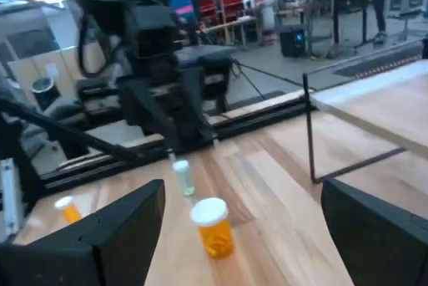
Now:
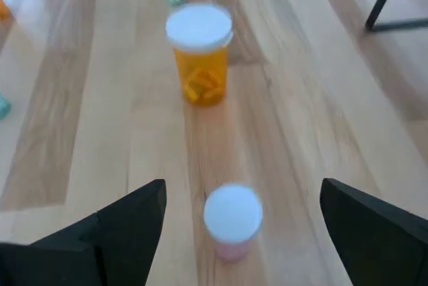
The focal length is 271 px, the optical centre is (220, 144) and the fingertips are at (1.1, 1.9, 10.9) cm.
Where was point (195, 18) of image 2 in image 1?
[206, 206]
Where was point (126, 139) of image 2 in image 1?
out of view
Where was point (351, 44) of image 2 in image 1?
[306, 194]
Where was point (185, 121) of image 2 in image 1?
[211, 271]
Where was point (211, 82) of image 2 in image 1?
[222, 240]
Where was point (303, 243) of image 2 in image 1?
out of view
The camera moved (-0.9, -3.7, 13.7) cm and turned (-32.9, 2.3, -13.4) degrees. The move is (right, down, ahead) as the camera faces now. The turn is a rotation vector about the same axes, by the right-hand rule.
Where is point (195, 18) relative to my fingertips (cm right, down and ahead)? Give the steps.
Match in image 1: (206, 206)
Lens distortion: small
Without the rotation = (206, 206) rotated by (32.9, -2.3, 13.4) degrees = (199, 40)
Parallax in y = 40 - 18 = 22 px
Pixels from centre = 40 - 144 = -104 px
Depth = (focal length * move down - pixels from centre * move ahead) / parallax = (271 * (-3.7) - (-104) * 13.7) / 22 = (-1002.7 - (-1424.8)) / 22 = 422.1 / 22 = 19.2 cm
Right of the camera = (x - centre x) * depth / focal length = (195 - 220) * 19.2 / 271 = -1.8 cm
Down from the camera = (y - centre y) * depth / focal length = (18 - 144) * 19.2 / 271 = -8.9 cm
From the fingertips = (right, down, depth) - fingertips = (-1.8, -8.9, 19.2) - (1.1, 1.9, 10.9) = (-2.9, -10.8, 8.3) cm
Between the fingers? no
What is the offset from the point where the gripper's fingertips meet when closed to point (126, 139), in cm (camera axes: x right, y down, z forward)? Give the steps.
Match in image 1: out of view, so can't triangulate
Depth by eye ~ 21.4 cm
Right of the camera = (x - centre x) * depth / focal length = (126 - 220) * 21.4 / 271 = -7.4 cm
Down from the camera = (y - centre y) * depth / focal length = (139 - 144) * 21.4 / 271 = -0.4 cm
From the fingertips = (right, down, depth) - fingertips = (-7.4, -0.4, 21.4) - (1.1, 1.9, 10.9) = (-8.5, -2.3, 10.5) cm
Between the fingers? no
